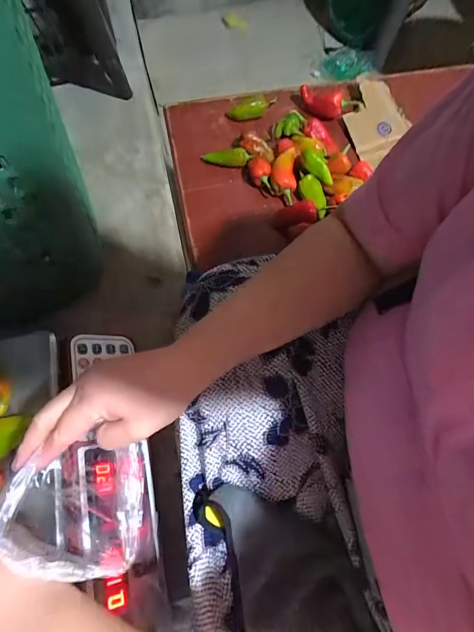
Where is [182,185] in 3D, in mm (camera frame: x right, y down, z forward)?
(-99, -237, 664)

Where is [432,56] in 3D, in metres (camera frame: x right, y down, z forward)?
(0.715, -0.949, 1.335)

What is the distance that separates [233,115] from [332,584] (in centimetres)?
73.3

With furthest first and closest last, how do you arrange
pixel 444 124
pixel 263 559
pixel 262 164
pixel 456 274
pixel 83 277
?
1. pixel 262 164
2. pixel 83 277
3. pixel 263 559
4. pixel 444 124
5. pixel 456 274

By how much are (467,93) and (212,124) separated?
0.56 metres

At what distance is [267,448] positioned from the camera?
35.5 cm

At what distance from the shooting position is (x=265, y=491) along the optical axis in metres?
0.35

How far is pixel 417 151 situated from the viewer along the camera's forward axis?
266mm

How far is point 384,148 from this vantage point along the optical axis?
0.68 m

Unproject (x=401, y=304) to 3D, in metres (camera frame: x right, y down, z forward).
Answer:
(0.145, -0.010, 0.322)

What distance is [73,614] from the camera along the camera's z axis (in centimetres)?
23.4

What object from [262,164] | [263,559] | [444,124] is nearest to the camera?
[444,124]

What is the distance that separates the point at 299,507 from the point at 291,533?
0.077 feet

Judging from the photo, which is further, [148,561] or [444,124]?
[148,561]

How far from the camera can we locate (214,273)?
41.0cm

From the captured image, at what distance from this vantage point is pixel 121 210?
0.63 m

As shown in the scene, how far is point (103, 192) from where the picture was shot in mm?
617

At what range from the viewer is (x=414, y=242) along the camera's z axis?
287 millimetres

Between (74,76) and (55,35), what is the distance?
0.08 m

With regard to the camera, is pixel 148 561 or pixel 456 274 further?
pixel 148 561

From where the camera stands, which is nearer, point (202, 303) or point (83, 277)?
point (202, 303)

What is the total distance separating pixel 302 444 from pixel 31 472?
0.24m

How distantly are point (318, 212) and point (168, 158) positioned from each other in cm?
85.6
